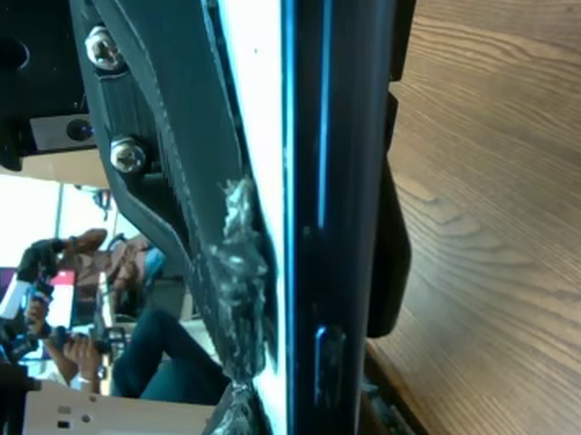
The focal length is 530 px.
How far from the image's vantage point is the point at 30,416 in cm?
33.9

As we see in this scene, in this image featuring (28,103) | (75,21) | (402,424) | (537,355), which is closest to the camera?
(75,21)

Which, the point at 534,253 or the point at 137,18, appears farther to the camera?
the point at 534,253

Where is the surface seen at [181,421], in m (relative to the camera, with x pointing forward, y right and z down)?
(0.402, -0.081, 0.153)

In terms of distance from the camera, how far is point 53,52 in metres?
0.111

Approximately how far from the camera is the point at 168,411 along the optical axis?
0.405 meters

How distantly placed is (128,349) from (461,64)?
6.272ft

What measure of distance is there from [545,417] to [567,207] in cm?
15.8

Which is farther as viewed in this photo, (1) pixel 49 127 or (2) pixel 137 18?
(1) pixel 49 127

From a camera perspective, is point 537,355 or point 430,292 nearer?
point 537,355

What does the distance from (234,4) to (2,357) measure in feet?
1.202

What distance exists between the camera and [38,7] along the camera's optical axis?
10.5cm

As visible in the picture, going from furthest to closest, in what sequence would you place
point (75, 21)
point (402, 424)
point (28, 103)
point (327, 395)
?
1. point (402, 424)
2. point (28, 103)
3. point (75, 21)
4. point (327, 395)

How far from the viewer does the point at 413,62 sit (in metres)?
0.572

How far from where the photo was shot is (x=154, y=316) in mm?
2176

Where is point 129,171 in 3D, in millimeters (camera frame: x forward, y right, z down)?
(104, -31, -9)

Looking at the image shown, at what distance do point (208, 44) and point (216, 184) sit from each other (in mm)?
20

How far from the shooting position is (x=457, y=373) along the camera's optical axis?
47.1cm

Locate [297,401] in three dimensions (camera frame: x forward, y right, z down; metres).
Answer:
(0.066, 0.001, 0.023)

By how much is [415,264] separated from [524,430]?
190 millimetres

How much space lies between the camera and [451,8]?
522 millimetres

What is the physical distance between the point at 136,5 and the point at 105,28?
1.8cm

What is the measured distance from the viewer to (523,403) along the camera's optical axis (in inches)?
15.88
